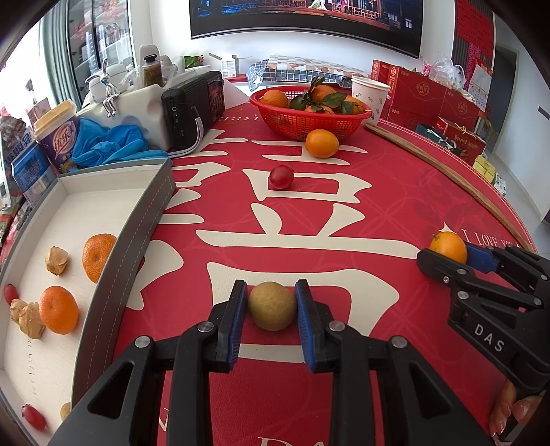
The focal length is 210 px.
Question: What's the distance to the yellowish-brown round fruit near (272, 306) from the camera position, in cm?
Answer: About 9.9 centimeters.

Question: The spot at (403, 362) or the spot at (188, 256): which one is nearer the camera?
Answer: The spot at (403, 362).

Question: How far from the camera would you say the spot at (410, 159) is, in cm?
Answer: About 24.1 centimeters.

Question: At what distance from the camera does the tray near (138, 220) appear, in cm?
Answer: About 13.1 centimeters.

Question: Of the two, the spot at (362, 245) and the spot at (372, 94), which one is farther back?
Answer: The spot at (372, 94).

Question: Camera distance of the spot at (150, 283), in cm?
Answer: About 12.9 centimeters.

Question: Quick sanity check: the spot at (321, 188) more than 30 centimeters out from the camera?
Answer: No.

Question: Please compute the straight-line distance between the yellowish-brown round fruit near (272, 306) and the tray near (138, 220). In cm, please.
Answer: About 11.1 centimeters.

